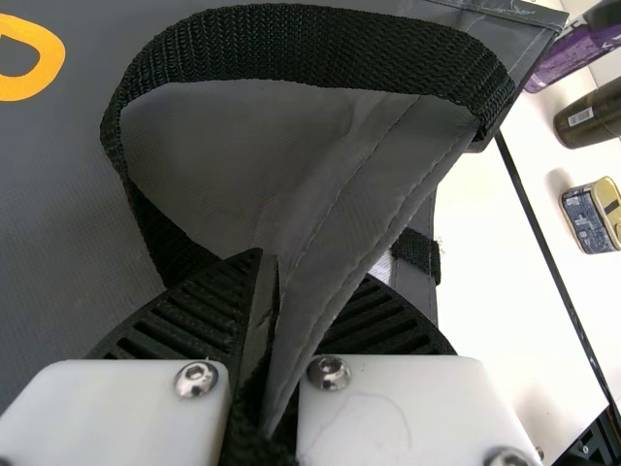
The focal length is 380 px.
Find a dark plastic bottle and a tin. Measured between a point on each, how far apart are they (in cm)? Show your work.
Dark plastic bottle: pixel (589, 121), depth ≈ 49.7 cm
Tin: pixel (589, 206), depth ≈ 48.0 cm
Offset across the image ≈ 11.4 cm
Depth offset = 49.7 - 48.0 = 1.7 cm
Total distance = sqrt(offset across the image^2 + depth offset^2) = sqrt(11.4^2 + 1.7^2) = 11.5 cm
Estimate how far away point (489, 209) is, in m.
0.448
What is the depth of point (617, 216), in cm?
46.9
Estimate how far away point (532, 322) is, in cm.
43.0
